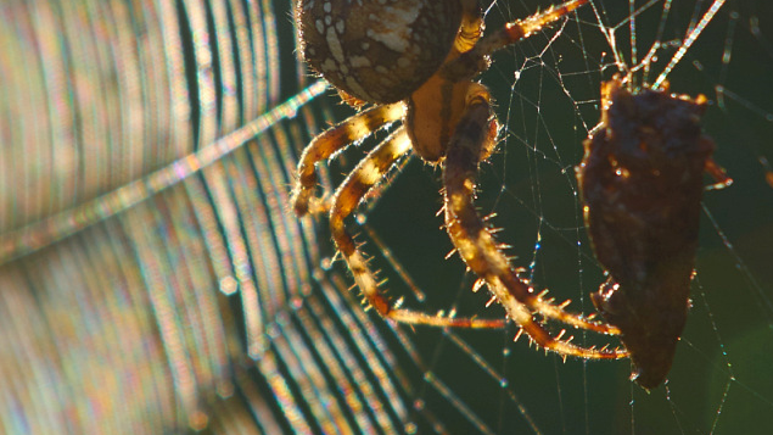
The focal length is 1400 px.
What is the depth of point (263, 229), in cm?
10.5
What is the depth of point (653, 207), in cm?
5.5
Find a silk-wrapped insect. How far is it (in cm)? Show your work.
Pixel: (648, 216)
Opposite edges: (648, 91), (648, 388)
Apparent size = 388 - 91 = 297 px
Actual size ~ 1.2 cm
Depth = focal length * actual size / apparent size = 1400 * 1.2 / 297 = 5.7 cm
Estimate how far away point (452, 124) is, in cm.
8.2
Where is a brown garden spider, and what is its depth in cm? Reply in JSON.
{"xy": [409, 63], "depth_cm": 7.3}
